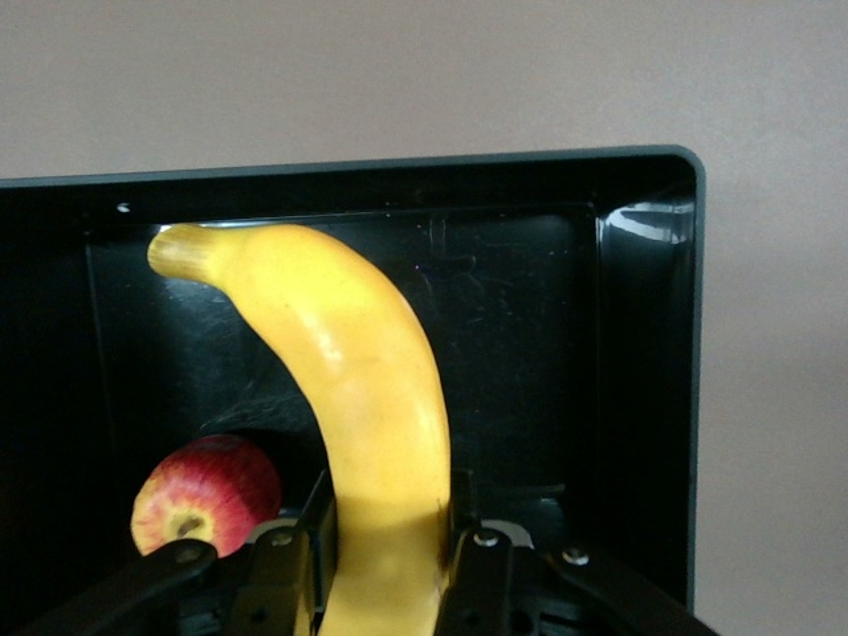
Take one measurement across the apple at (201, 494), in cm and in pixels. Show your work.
Actual span ≈ 7.1 cm
Opposite edges: (138, 493), (281, 496)
Span in pixels = √((281 - 138)² + (496 - 493)²) = 143 px
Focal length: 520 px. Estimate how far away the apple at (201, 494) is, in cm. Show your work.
Depth = focal length × actual span / span in pixels = 520 × 7.1 / 143 = 25.8 cm
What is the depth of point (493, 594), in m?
0.092
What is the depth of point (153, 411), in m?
0.313
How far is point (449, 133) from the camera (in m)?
0.290
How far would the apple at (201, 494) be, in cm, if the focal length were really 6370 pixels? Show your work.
Depth = focal length × actual span / span in pixels = 6370 × 7.1 / 143 = 316.3 cm
